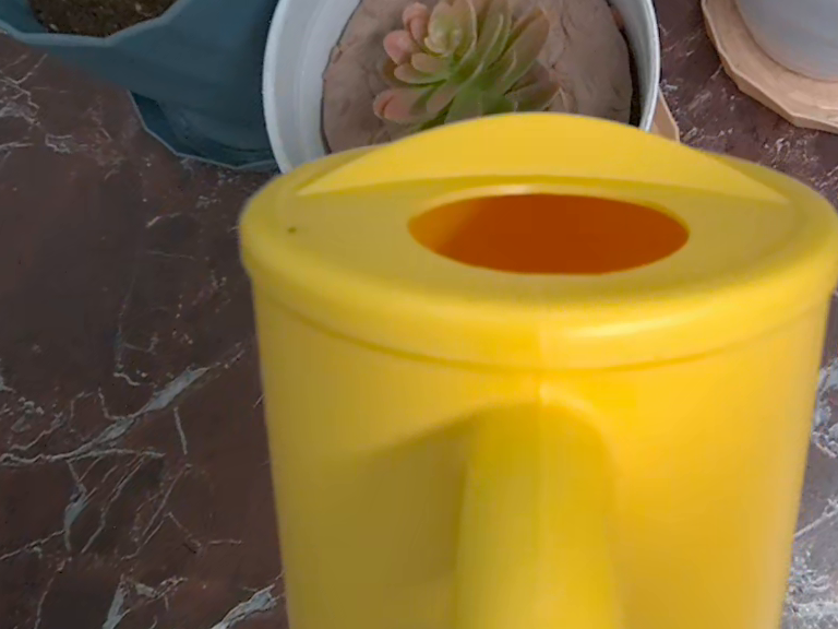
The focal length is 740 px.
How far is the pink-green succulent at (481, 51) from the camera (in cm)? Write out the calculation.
Actual span: about 5.7 cm
Endpoints: (386, 69), (546, 39)
Apparent span = sqrt((546 - 386)^2 + (69 - 39)^2) = 163 px
Distance = focal length * actual span / apparent span = 740 * 5.7 / 163 = 25.9 cm
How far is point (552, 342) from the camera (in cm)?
8.0
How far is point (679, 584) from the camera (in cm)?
9.7
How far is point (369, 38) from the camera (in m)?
0.275
